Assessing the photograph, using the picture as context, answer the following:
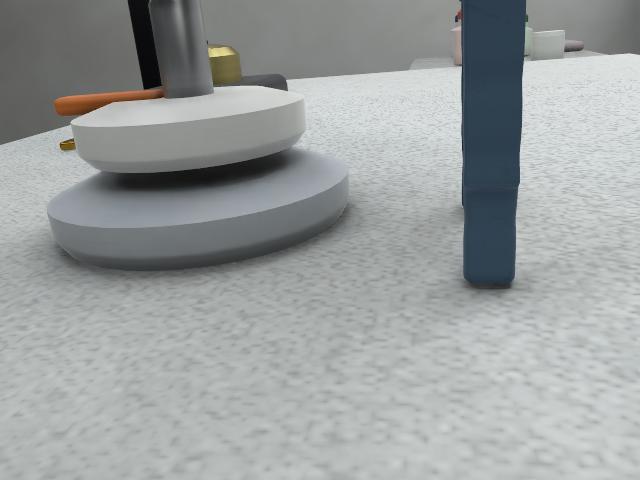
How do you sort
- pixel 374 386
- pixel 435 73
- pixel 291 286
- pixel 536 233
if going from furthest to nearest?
pixel 435 73
pixel 536 233
pixel 291 286
pixel 374 386

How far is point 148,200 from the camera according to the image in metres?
0.264

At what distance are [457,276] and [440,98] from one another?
1.854ft

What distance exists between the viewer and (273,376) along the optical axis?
172 millimetres

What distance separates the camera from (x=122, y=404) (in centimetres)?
16.5

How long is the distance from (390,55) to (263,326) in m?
2.800

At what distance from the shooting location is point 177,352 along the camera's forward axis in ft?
0.625

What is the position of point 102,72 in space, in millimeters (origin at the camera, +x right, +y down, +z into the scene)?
(-1149, -885, 3112)

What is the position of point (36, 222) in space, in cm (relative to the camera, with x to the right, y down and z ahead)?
(-17.1, -1.1, 35.6)

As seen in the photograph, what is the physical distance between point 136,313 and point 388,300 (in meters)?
0.094

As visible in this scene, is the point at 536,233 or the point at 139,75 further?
the point at 139,75

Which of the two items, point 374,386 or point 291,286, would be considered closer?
point 374,386

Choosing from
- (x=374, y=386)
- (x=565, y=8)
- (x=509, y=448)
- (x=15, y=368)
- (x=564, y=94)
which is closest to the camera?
(x=509, y=448)

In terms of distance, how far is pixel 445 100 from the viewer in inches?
28.57

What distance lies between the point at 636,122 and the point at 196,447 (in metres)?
0.473

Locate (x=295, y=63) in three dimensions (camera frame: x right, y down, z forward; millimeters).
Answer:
(-121, -874, 2917)

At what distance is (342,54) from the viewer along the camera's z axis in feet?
9.391

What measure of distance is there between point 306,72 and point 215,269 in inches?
110.09

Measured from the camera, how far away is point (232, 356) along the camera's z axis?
18.5 centimetres

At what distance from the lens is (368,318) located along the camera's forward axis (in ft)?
0.660

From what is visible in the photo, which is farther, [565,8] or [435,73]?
[565,8]

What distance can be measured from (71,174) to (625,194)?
40.9 centimetres

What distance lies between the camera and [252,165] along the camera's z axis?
1.021 ft
